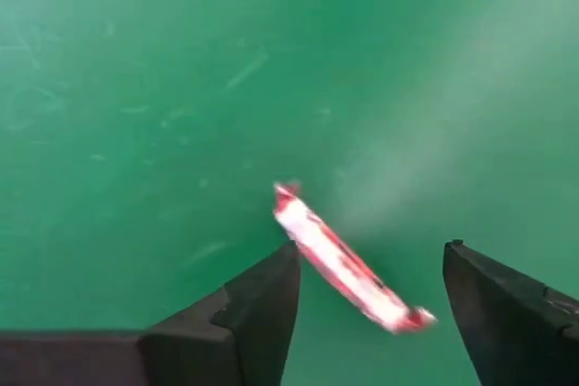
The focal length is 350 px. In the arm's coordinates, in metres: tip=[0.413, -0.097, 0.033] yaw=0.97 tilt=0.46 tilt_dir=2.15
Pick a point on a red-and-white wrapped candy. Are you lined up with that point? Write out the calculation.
Red-and-white wrapped candy: at (344, 261)
Going straight down, the gripper lands at: (356, 250)
Gap right in the picture ≈ -0.005 m
Gap up in the picture ≈ -0.003 m
Picture right, in the arm's axes = (cos(yaw), sin(yaw)) = (cos(0.97), sin(0.97)) = (0.565, 0.825)
Picture up, in the arm's axes = (-sin(yaw), cos(yaw)) = (-0.825, 0.565)
Move = gap right · picture right + gap up · picture up = -0.005 · (0.565, 0.825) + (-0.003) · (-0.825, 0.565) = (0.000, -0.006) m
New position = tip + move = (0.413, -0.097) + (0.000, -0.006) = (0.413, -0.103) m
Length of the move = √(0.000² + (-0.006)²) = 0.006 m
Lined up (within 0.02 m)? 0.006 < 0.02, so yes
